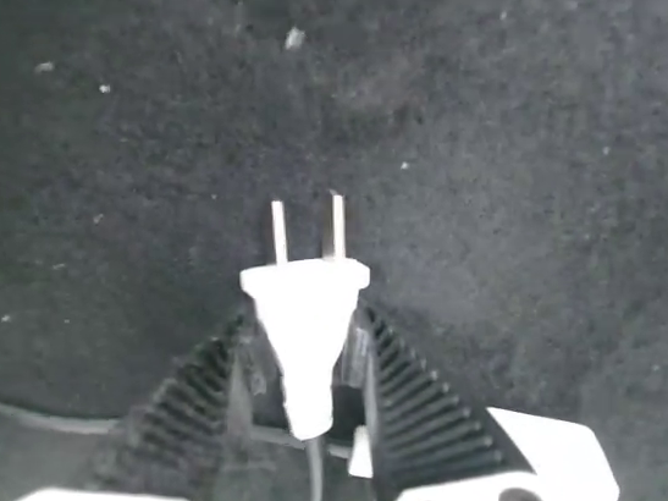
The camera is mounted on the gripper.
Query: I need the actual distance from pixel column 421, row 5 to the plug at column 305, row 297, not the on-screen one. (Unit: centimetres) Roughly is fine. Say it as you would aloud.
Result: six centimetres
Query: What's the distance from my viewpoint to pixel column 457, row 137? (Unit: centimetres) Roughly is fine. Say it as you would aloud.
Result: eleven centimetres
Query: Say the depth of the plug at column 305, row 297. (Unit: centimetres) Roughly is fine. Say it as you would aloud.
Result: eleven centimetres
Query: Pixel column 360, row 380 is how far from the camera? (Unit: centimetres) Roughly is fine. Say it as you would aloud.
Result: eleven centimetres
